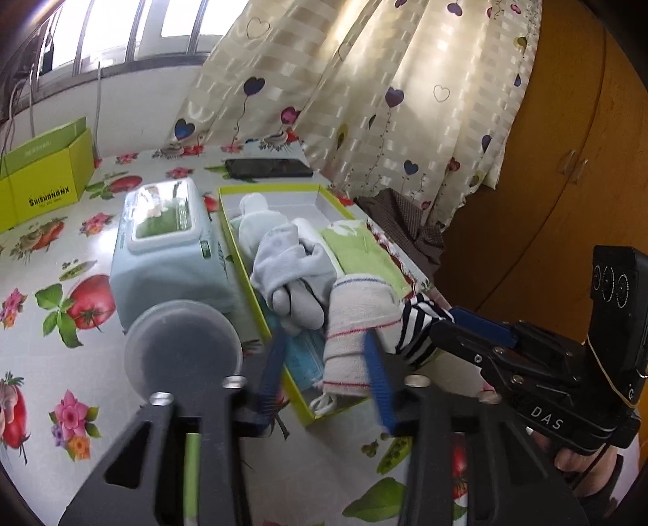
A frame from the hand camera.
<question>How far away does pixel x=126, y=315 sit from the point where this was shot in inches? A rough figure will do.</question>
<answer>5 in.</answer>
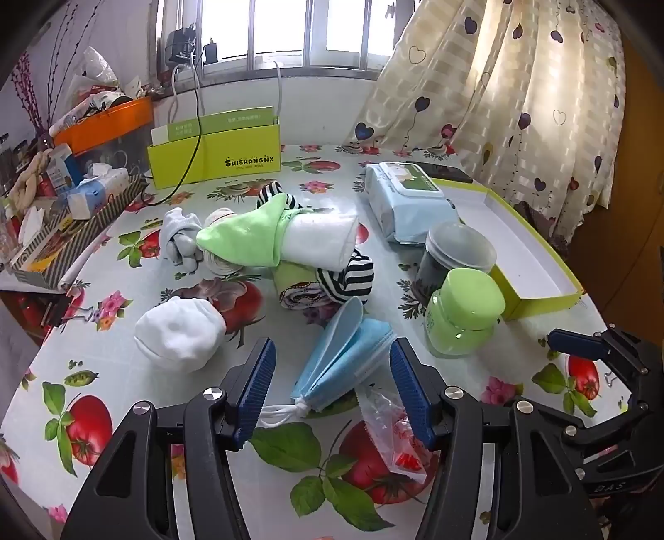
<question>How far away does pixel x=121, y=319 sit from the point where this was shot in inches? A rough figure will do.</question>
<answer>8 in.</answer>
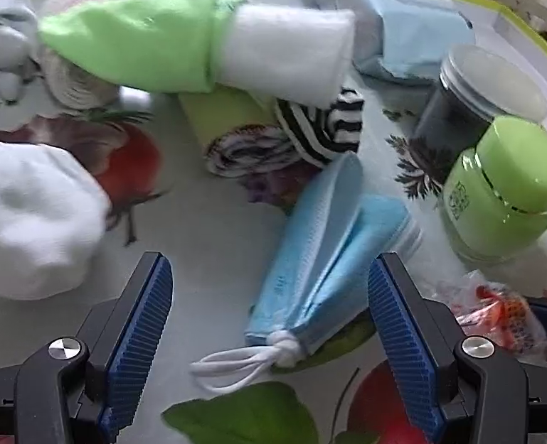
<question>How far away does pixel x=353, y=241 sit from the point where this was shot in inches? A rough figure will do.</question>
<answer>6 in.</answer>
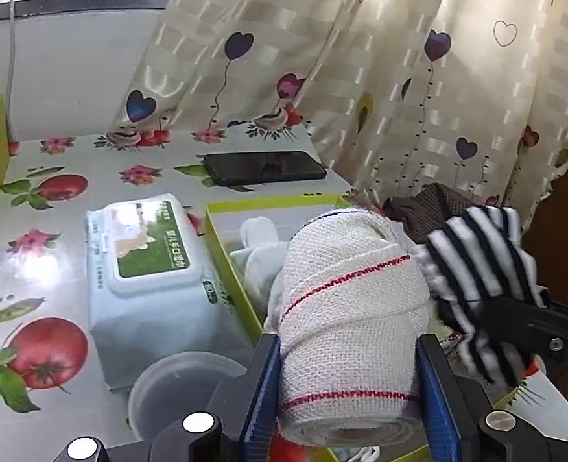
<question>How far away does pixel x=563, y=429 sit from the point where this was shot in inches? A rough figure will do.</question>
<answer>9 in.</answer>
